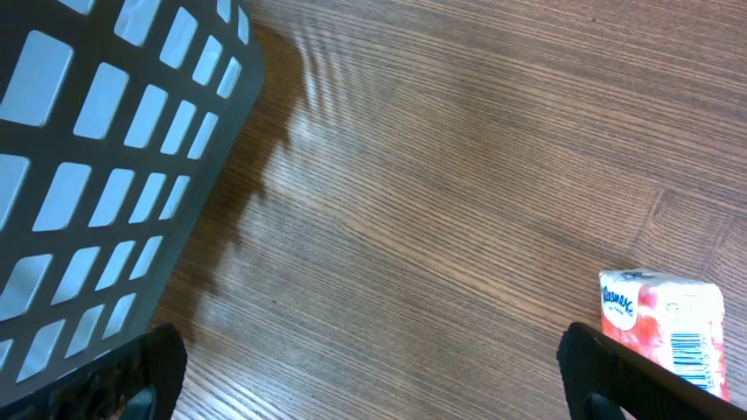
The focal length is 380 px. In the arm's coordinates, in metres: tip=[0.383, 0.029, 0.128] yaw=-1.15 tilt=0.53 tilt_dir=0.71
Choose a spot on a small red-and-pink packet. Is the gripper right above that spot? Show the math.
Small red-and-pink packet: pixel (662, 308)
Going straight down, the gripper lands at: (411, 278)
Gap right in the image ≈ 0.113 m
Gap up in the image ≈ -0.005 m
Image right, in the arm's axes = (cos(yaw), sin(yaw)) = (cos(-1.15), sin(-1.15)) = (0.408, -0.913)
Image up, in the arm's axes = (-sin(yaw), cos(yaw)) = (0.913, 0.408)
Move = gap right × image right + gap up × image up = 0.113 × (0.408, -0.913) + (-0.005) × (0.913, 0.408) = (0.042, -0.105) m
New position = tip + move = (0.383, 0.029) + (0.042, -0.105) = (0.425, -0.076) m
Distance to move = √(0.042² + (-0.105)²) = 0.113 m
Lined up (within 0.02 m)? 0.113 ≥ 0.02, so no
